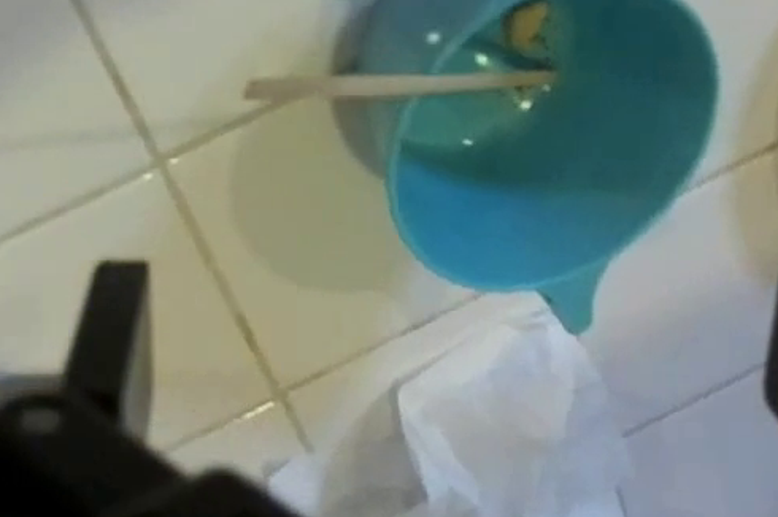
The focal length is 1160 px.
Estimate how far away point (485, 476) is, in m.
0.43
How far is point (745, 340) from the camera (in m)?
0.48
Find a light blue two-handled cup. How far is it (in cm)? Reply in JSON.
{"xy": [626, 122], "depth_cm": 34.7}
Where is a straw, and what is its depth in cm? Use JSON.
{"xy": [399, 86], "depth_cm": 31.1}
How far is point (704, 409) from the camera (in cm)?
49.3
